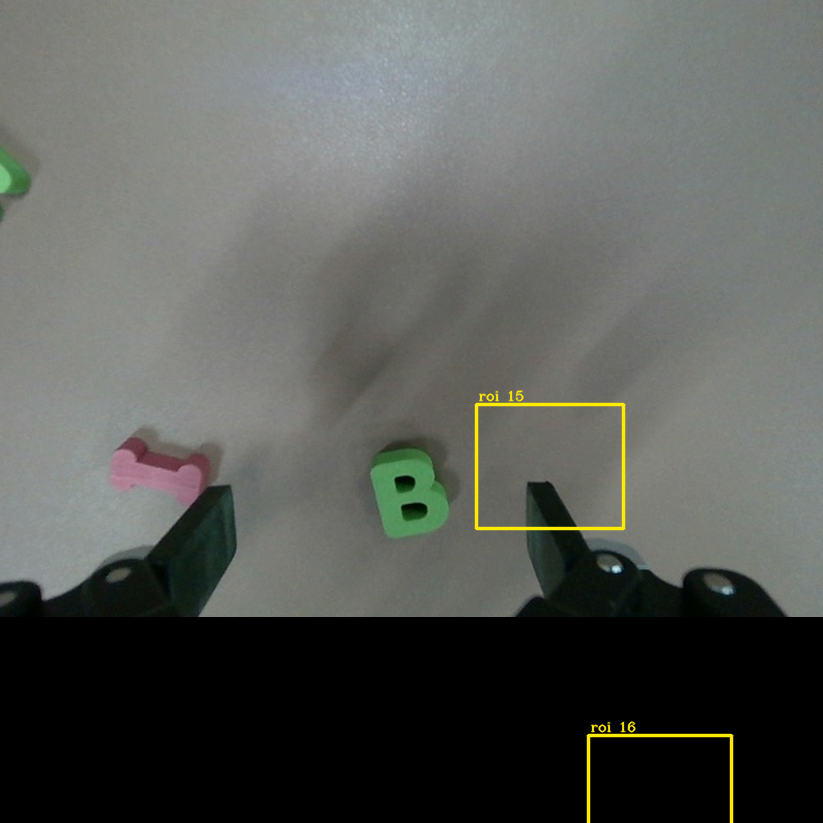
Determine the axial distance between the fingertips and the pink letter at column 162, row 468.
The forward distance from the fingertips along the approach axis to the pink letter at column 162, row 468 is 13 millimeters.
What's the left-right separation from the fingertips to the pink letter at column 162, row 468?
With respect to the gripper tips, the lateral displacement of the pink letter at column 162, row 468 is 78 millimeters to the left.
